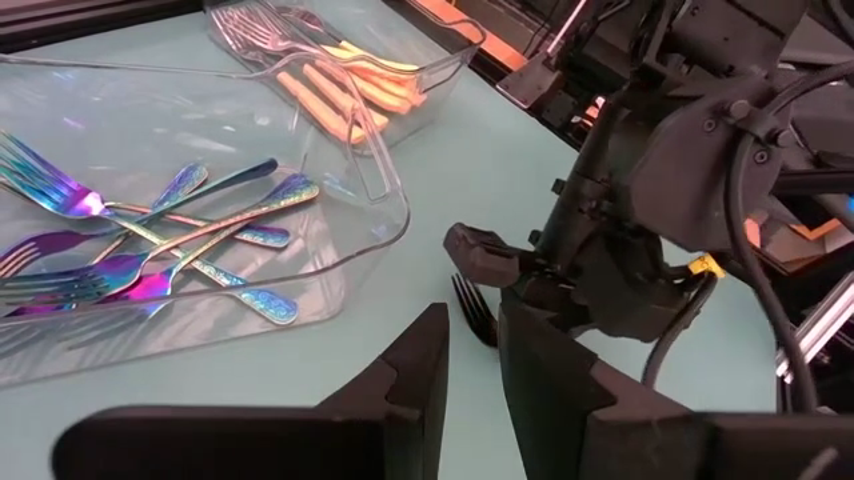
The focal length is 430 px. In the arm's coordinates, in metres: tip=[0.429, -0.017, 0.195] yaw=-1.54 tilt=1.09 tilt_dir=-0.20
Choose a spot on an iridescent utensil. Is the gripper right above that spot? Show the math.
Iridescent utensil: at (87, 284)
Spot straight below the gripper: (313, 478)
Offset right in the picture ~ -0.151 m
Offset up in the picture ~ 0.088 m
Picture right, in the arm's axes = (cos(yaw), sin(yaw)) = (cos(-1.54), sin(-1.54)) = (0.031, -1.000)
Picture up, in the arm's axes = (-sin(yaw), cos(yaw)) = (1.000, 0.031)
Move = offset right * picture right + offset up * picture up = -0.151 * (0.031, -1.000) + 0.088 * (1.000, 0.031) = (0.083, 0.154) m
New position = tip + move = (0.429, -0.017) + (0.083, 0.154) = (0.512, 0.137) m
Distance to move = sqrt(0.083**2 + 0.154**2) = 0.175 m
Lined up (within 0.02 m)? 0.175 >= 0.02, so no
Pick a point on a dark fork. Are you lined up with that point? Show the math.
Dark fork: at (478, 315)
Spot straight below the gripper: (313, 478)
Offset right in the picture ~ 0.111 m
Offset up in the picture ~ 0.128 m
Picture right, in the arm's axes = (cos(yaw), sin(yaw)) = (cos(-1.54), sin(-1.54)) = (0.031, -1.000)
Picture up, in the arm's axes = (-sin(yaw), cos(yaw)) = (1.000, 0.031)
Move = offset right * picture right + offset up * picture up = 0.111 * (0.031, -1.000) + 0.128 * (1.000, 0.031) = (0.131, -0.107) m
New position = tip + move = (0.429, -0.017) + (0.131, -0.107) = (0.560, -0.124) m
Distance to move = sqrt(0.131**2 + (-0.107)**2) = 0.169 m
Lined up (within 0.02 m)? 0.169 >= 0.02, so no
